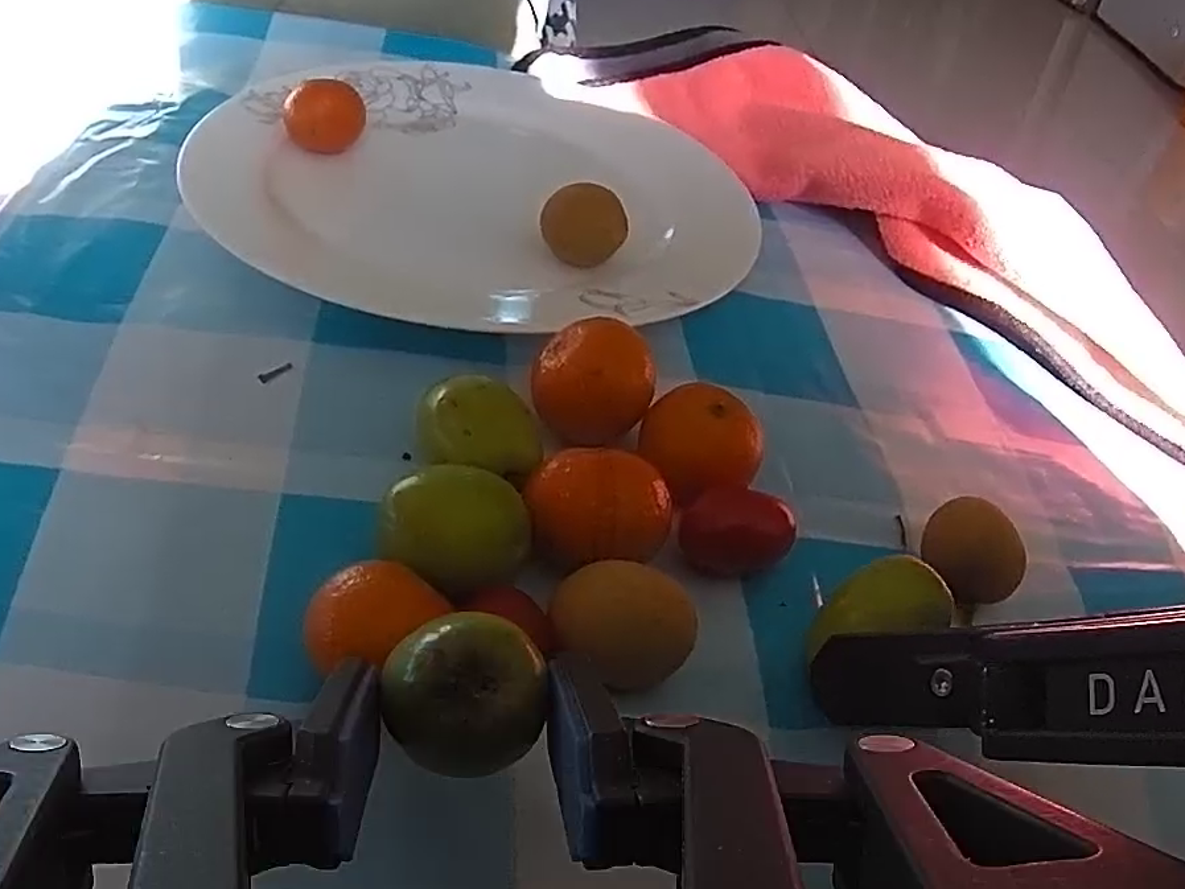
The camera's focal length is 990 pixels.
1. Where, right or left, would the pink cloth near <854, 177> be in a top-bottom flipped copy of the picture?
right
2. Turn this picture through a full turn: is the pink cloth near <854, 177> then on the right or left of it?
right
